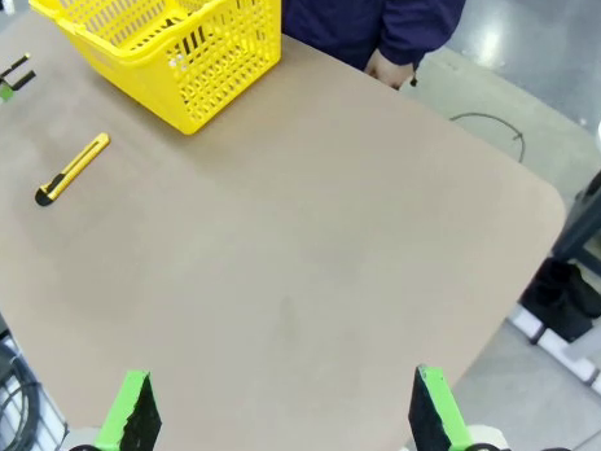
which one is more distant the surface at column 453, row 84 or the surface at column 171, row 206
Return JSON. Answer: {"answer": "surface at column 453, row 84"}
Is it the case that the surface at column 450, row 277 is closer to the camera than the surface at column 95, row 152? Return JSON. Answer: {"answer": true}
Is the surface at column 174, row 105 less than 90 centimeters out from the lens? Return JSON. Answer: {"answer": true}
